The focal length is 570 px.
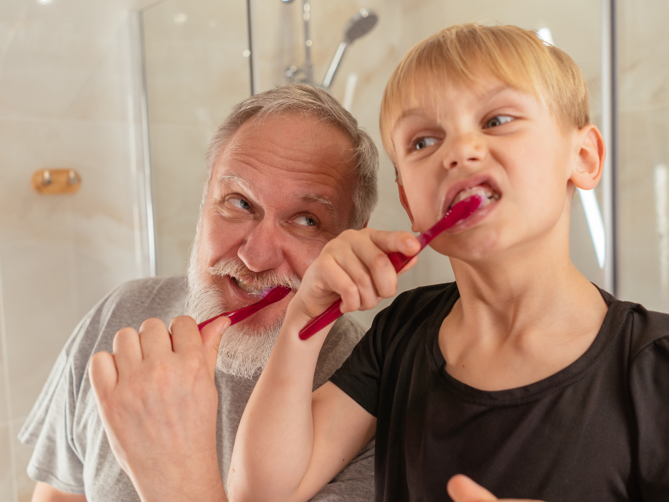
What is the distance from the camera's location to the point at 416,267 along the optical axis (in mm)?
1377

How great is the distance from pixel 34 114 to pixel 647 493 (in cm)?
144

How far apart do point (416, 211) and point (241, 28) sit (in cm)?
118

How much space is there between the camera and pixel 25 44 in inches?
53.2

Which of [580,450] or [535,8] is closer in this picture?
[580,450]

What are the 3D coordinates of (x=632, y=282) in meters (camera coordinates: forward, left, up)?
(1.05, -0.56, -0.06)

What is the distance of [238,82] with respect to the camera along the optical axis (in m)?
1.52

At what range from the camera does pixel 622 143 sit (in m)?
1.03

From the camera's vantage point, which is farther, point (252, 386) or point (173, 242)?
point (173, 242)

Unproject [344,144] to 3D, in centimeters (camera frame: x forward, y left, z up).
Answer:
(87, -2, 16)

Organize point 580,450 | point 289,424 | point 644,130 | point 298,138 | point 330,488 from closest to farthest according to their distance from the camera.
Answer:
1. point 580,450
2. point 289,424
3. point 330,488
4. point 298,138
5. point 644,130

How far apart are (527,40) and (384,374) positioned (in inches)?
14.5

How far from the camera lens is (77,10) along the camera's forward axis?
1.44 meters

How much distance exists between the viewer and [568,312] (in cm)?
51

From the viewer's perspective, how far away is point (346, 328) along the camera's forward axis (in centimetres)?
92

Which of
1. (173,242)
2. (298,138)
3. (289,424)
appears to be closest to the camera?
(289,424)

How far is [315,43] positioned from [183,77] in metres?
0.37

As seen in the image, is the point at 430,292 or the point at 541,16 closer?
the point at 430,292

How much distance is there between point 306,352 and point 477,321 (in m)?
0.17

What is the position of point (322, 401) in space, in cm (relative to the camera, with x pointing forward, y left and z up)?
(62, 1, -16)

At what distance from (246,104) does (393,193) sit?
1.70 feet

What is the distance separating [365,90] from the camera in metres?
1.50

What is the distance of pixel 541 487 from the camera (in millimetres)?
469
